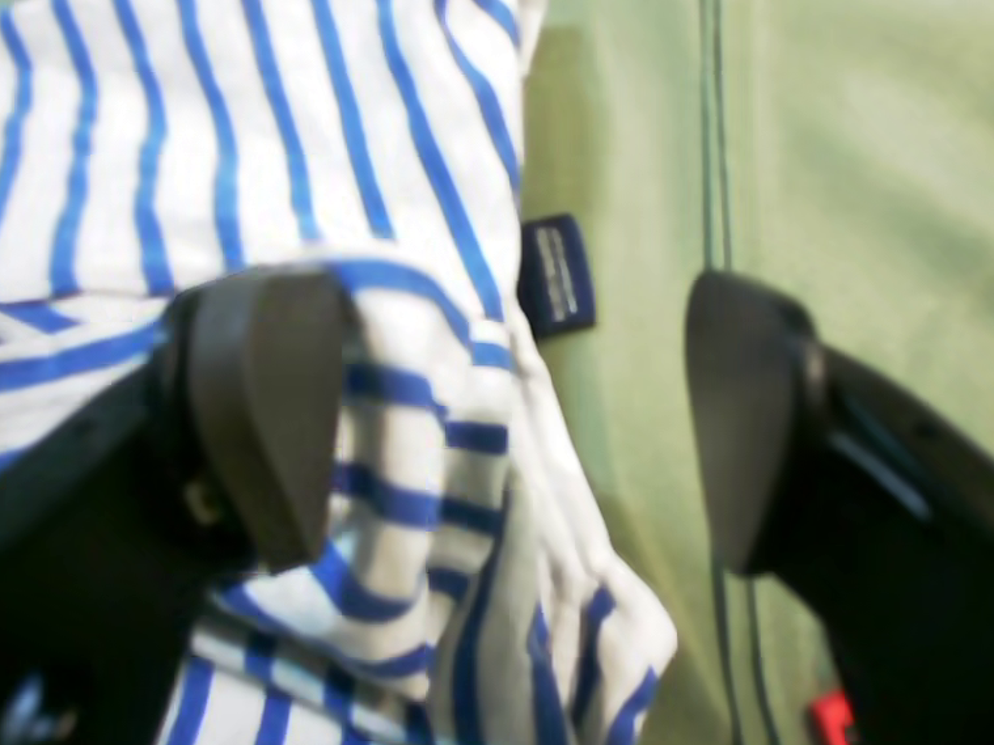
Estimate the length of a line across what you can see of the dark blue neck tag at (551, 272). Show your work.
True span ~ 3.2 cm
Edges: (541, 218), (564, 333)
Span in the image = sqrt((564 - 541)**2 + (333 - 218)**2) = 117 px
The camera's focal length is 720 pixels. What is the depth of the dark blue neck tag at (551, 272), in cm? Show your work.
Depth = focal length * true span / span in the image = 720 * 3.2 / 117 = 19.7 cm
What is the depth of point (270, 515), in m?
0.085
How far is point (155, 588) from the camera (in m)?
0.078
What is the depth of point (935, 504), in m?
0.065
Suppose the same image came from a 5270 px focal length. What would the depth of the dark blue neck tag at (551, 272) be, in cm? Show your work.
Depth = focal length * true span / span in the image = 5270 * 3.2 / 117 = 144.1 cm
